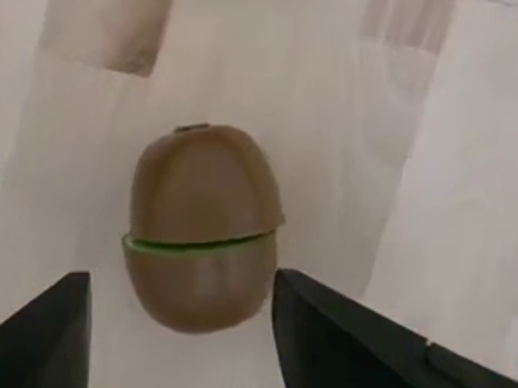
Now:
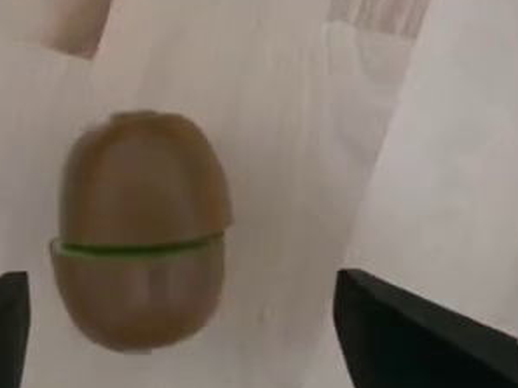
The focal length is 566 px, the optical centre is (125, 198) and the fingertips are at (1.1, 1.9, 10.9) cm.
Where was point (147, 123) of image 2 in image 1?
[206, 135]
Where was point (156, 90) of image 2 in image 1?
[206, 103]
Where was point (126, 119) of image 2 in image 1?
[187, 132]
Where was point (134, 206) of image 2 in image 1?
[198, 207]
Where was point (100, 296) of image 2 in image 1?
[167, 284]
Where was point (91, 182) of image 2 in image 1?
[159, 186]
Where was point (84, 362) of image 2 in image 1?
[152, 344]
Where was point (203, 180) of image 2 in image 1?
[257, 184]
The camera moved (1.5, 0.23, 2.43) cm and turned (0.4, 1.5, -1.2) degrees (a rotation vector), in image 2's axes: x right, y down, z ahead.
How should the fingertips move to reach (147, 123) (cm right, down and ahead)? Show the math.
Same point in image 1: (206, 135)
Lens distortion: small
Corrected for the turn = (206, 135) rotated by (-0.4, -1.5, 1.2) degrees = (192, 141)
Parallax in x = 192 − 147 = 45 px
Pixels from centre = 192 − 125 = 67 px
Depth = (focal length × move right − pixels from centre × move ahead) ÷ parallax = (566 × 1.5 − 67 × 2.43) ÷ 45 = (849 − 162.81) ÷ 45 = 686.19 ÷ 45 = 15.2 cm
Right of the camera = (x − centre x) × depth ÷ focal length = (147 − 125) × 15.2 ÷ 566 = 0.6 cm
Down from the camera = (y − centre y) × depth ÷ focal length = (123 − 198) × 15.2 ÷ 566 = -2.0 cm
Offset = (right, down, depth) − fingertips = (0.6, -2.0, 15.2) − (1.1, 1.9, 10.9) = (-0.5, -3.9, 4.3) cm
Is that point where the fingertips would close? no
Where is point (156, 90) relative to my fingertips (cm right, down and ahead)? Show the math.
Same point in image 1: (206, 103)
Lens distortion: small
Corrected for the turn = (206, 103) rotated by (-0.4, -1.5, 1.2) degrees = (193, 109)
Parallax in x = 193 − 156 = 37 px
Pixels from centre = 193 − 125 = 68 px
Depth = (focal length × move right − pixels from centre × move ahead) ÷ parallax = (566 × 1.5 − 68 × 2.43) ÷ 37 = (849 − 165.24) ÷ 37 = 683.76 ÷ 37 = 18.5 cm
Right of the camera = (x − centre x) × depth ÷ focal length = (156 − 125) × 18.5 ÷ 566 = 1.0 cm
Down from the camera = (y − centre y) × depth ÷ focal length = (90 − 198) × 18.5 ÷ 566 = -3.5 cm
Offset = (right, down, depth) − fingertips = (1.0, -3.5, 18.5) − (1.1, 1.9, 10.9) = (-0.1, -5.4, 7.6) cm
Is that point where the fingertips would close? no
